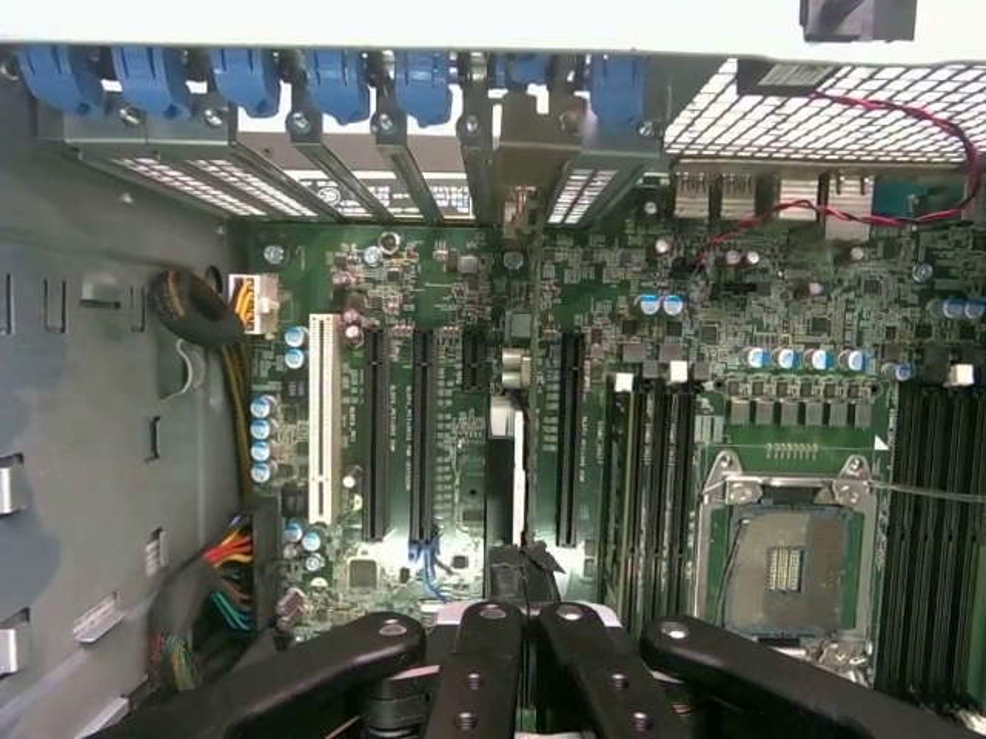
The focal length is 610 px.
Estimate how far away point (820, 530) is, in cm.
25.7
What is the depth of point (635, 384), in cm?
24.1
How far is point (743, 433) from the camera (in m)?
0.26
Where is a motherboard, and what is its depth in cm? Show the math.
Location: (703, 407)
Edges: (253, 436), (893, 452)
Apparent span = sqrt((893 - 253)^2 + (452 - 436)^2) = 640 px
Physical span: about 27.0 cm
Distance = focal length * physical span / apparent span = 610 * 27.0 / 640 = 25.7 cm
